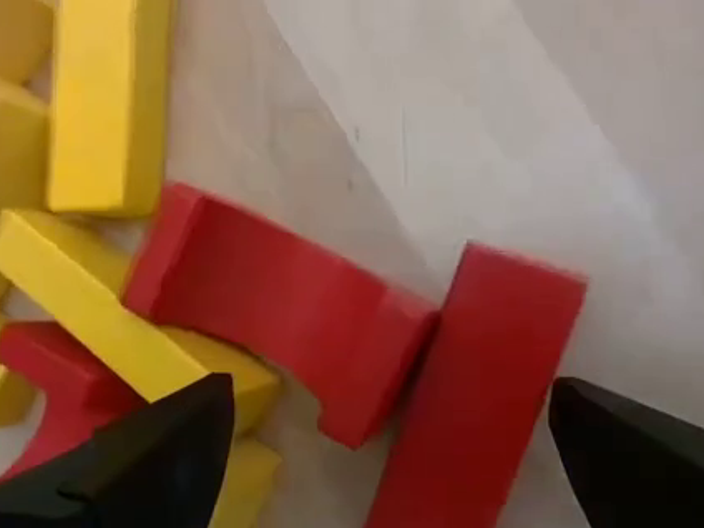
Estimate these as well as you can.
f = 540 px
Operator: Which vertical edge of the picture, right or left, is nearest to the small yellow block at (x=57, y=263)?
Robot: left
Operator: Nudge the red block at (x=515, y=299) a little leftward in the picture: are the small yellow block at (x=57, y=263) and the red block at (x=515, y=299) then closer together or further apart?
Robot: closer together
Operator: Which side of the frame, right or left, holds the red block at (x=515, y=299)?
Robot: right
